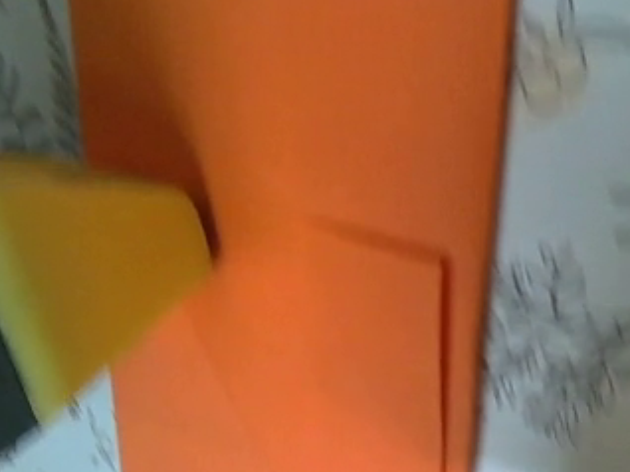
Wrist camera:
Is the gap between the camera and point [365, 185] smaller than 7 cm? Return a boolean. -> False
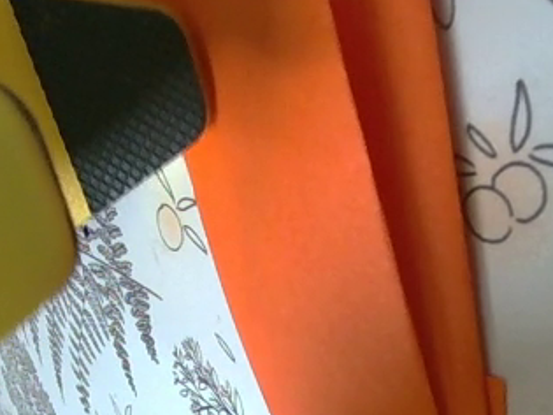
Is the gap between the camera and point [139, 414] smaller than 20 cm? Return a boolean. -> True
